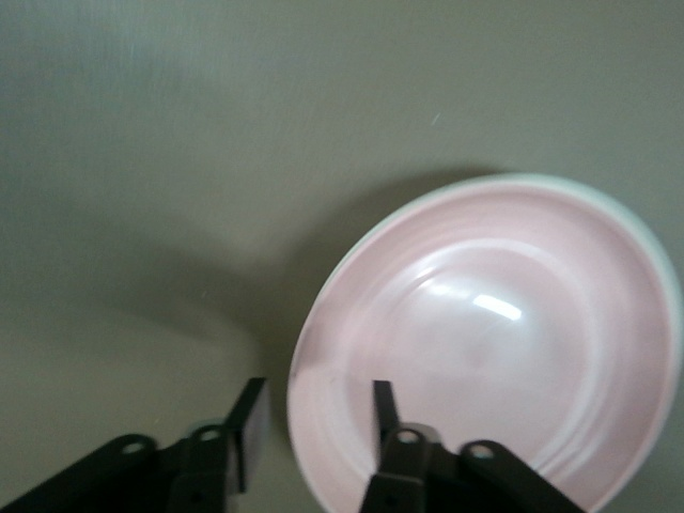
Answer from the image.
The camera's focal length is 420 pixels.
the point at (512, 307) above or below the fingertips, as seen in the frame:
above
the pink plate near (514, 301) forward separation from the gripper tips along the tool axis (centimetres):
5
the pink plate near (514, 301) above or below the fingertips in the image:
above
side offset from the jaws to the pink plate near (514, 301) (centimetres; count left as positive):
-10
